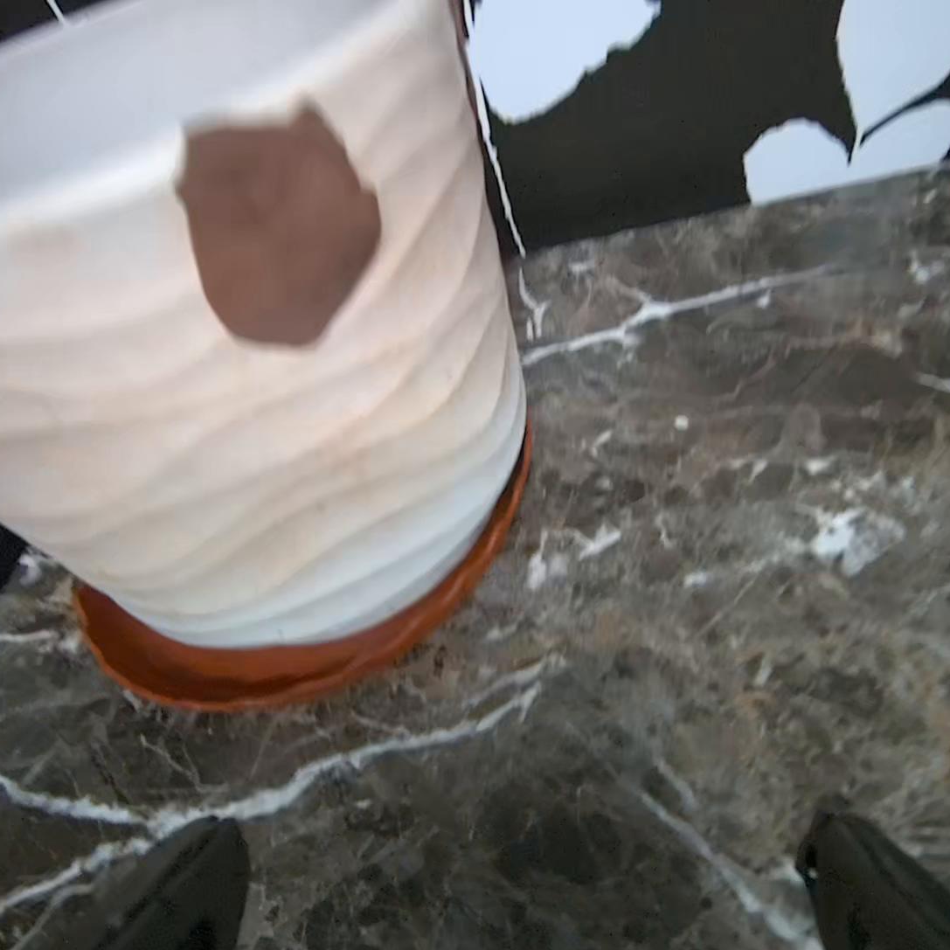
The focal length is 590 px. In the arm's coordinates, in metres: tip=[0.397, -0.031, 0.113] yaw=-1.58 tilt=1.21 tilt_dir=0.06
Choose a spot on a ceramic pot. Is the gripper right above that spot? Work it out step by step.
Ceramic pot: at (127, 278)
Going straight down, the gripper lands at: (590, 940)
Gap right in the image ≈ -0.066 m
Gap up in the image ≈ 0.080 m
Image right, in the arm's axes = (cos(yaw), sin(yaw)) = (cos(-1.58), sin(-1.58)) = (-0.009, -1.000)
Image up, in the arm's axes = (-sin(yaw), cos(yaw)) = (1.000, -0.009)
Move = gap right × image right + gap up × image up = -0.066 × (-0.009, -1.000) + 0.080 × (1.000, -0.009) = (0.081, 0.065) m
Goal = tip + move = (0.397, -0.031) + (0.081, 0.065) = (0.478, 0.034) m
Length of the move = √(0.081² + 0.065²) = 0.104 m
Lined up (within 0.02 m)? 0.104 ≥ 0.02, so no
